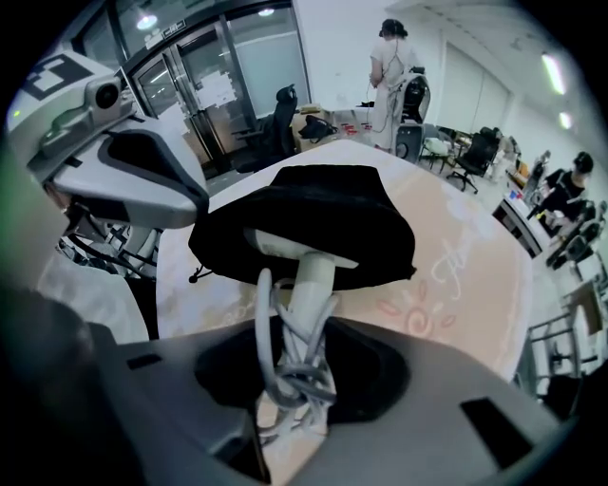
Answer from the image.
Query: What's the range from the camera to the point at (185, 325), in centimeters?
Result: 16.7 centimeters
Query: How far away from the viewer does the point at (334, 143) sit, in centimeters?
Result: 44.3 centimeters
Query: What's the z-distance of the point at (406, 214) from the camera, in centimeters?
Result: 22.6 centimeters
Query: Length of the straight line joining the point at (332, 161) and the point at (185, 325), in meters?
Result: 0.487 meters
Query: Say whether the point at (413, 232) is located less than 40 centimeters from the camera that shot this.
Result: yes
